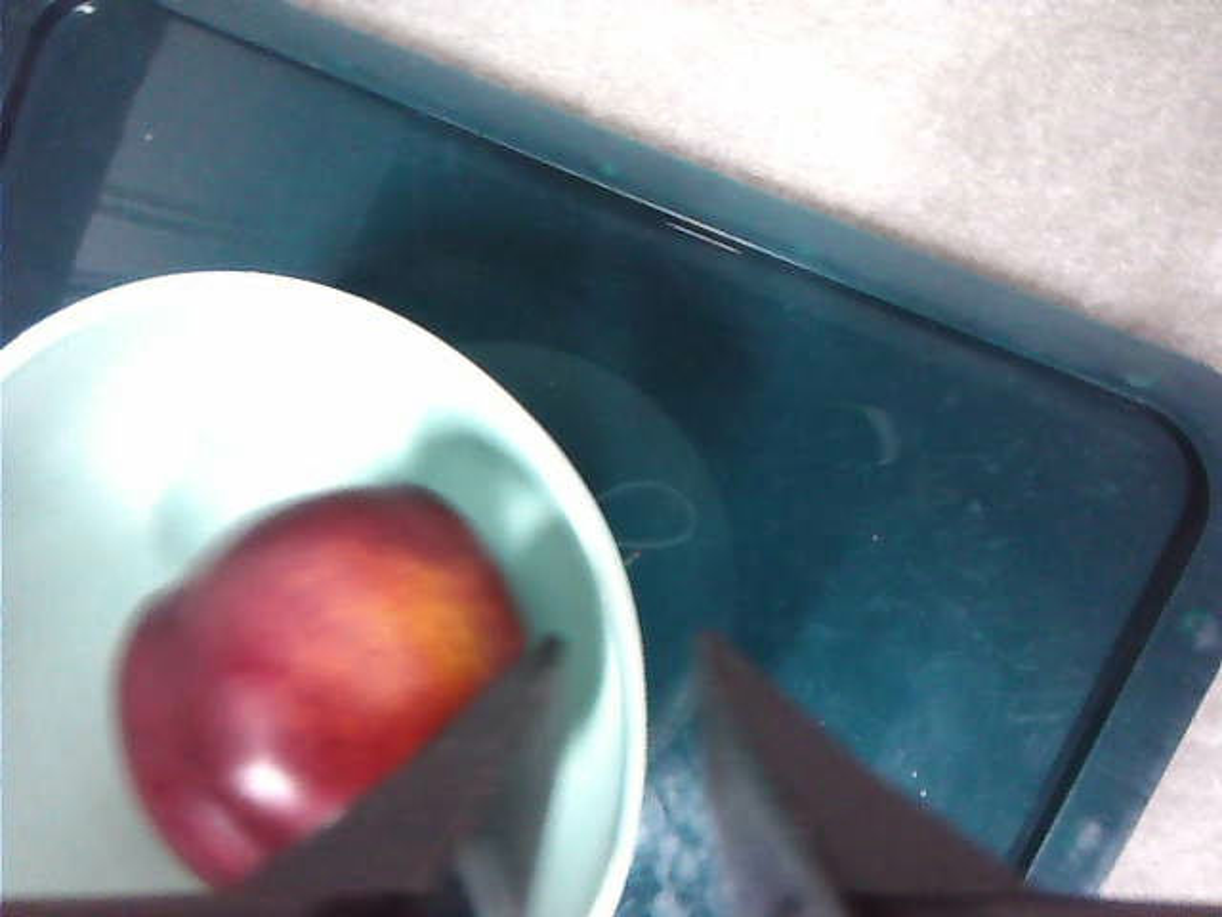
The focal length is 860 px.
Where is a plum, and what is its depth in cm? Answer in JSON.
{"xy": [316, 660], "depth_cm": 11.4}
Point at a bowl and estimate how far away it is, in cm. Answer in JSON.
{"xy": [115, 383], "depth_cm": 12.6}
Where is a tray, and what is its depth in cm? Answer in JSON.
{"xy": [860, 480], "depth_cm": 15.6}
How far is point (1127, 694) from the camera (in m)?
0.15
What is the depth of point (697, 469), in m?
0.16
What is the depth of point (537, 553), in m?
0.13
